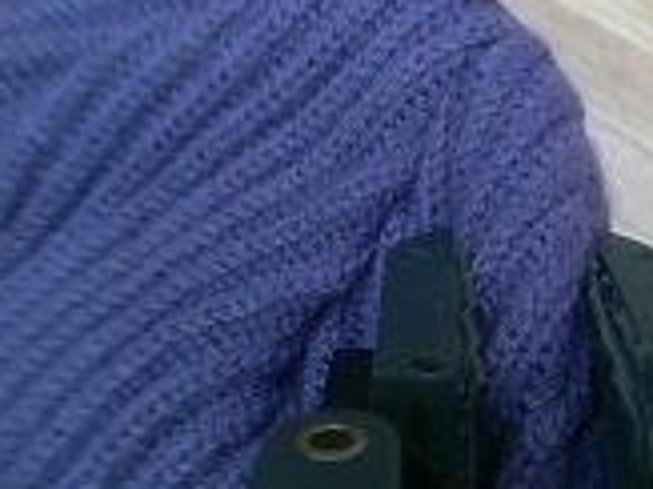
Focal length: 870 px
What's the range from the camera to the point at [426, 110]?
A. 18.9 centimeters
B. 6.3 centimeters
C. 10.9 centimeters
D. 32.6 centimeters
C.
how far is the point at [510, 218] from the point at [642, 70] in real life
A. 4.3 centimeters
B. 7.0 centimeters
A.
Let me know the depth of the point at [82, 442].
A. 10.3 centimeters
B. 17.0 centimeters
A.
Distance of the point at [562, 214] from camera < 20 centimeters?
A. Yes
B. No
A.
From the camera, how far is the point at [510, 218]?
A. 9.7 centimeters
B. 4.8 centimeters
A.
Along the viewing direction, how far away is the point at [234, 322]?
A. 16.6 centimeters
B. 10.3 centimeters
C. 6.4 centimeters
B.
